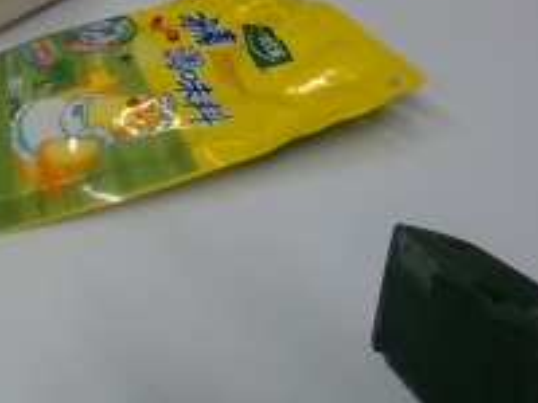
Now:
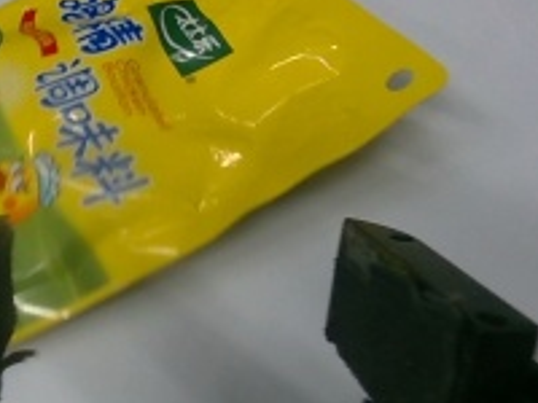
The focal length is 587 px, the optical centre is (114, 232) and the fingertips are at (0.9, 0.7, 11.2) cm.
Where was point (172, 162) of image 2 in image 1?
[247, 110]
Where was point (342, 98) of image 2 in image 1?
[361, 88]
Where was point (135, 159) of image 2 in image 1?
[224, 106]
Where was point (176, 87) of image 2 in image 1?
[254, 73]
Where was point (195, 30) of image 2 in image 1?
[270, 45]
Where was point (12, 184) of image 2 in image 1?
[142, 105]
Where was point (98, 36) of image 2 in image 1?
[207, 35]
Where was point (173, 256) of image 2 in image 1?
[243, 158]
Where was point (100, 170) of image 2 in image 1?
[201, 107]
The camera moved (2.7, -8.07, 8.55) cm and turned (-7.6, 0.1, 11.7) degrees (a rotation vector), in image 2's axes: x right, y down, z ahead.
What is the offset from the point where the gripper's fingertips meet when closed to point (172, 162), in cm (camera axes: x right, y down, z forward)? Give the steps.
Same point in image 1: (247, 110)
Lens distortion: small
Corrected for the turn = (247, 110) rotated by (7.6, -0.1, -11.7) degrees = (215, 1)
Parallax in y = 1 - 162 = -161 px
Pixels from centre = 1 - 232 = -231 px
Depth = (focal length * move down - pixels from centre * move ahead) / parallax = (587 * (-8.07) - (-231) * 8.55) / (-161) = (-4737.09 - (-1975.05)) / (-161) = -2762.04 / (-161) = 17.2 cm
Right of the camera = (x - centre x) * depth / focal length = (172 - 114) * 17.2 / 587 = 1.7 cm
Down from the camera = (y - centre y) * depth / focal length = (162 - 232) * 17.2 / 587 = -2.1 cm
Offset = (right, down, depth) - fingertips = (1.7, -2.1, 17.2) - (0.9, 0.7, 11.2) = (0.8, -2.8, 6.0) cm
Would closing now pinch that exact spot? no
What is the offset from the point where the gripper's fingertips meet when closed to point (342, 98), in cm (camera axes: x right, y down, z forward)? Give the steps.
Same point in image 1: (361, 88)
Lens distortion: small
Corrected for the turn = (361, 88) rotated by (7.6, -0.1, -11.7) degrees = (328, -48)
Parallax in y = -48 - 98 = -146 px
Pixels from centre = -48 - 232 = -280 px
Depth = (focal length * move down - pixels from centre * move ahead) / parallax = (587 * (-8.07) - (-280) * 8.55) / (-146) = (-4737.09 - (-2394)) / (-146) = -2343.09 / (-146) = 16.0 cm
Right of the camera = (x - centre x) * depth / focal length = (342 - 114) * 16.0 / 587 = 6.2 cm
Down from the camera = (y - centre y) * depth / focal length = (98 - 232) * 16.0 / 587 = -3.7 cm
Offset = (right, down, depth) - fingertips = (6.2, -3.7, 16.0) - (0.9, 0.7, 11.2) = (5.3, -4.4, 4.8) cm
Would closing now pinch that exact spot? no
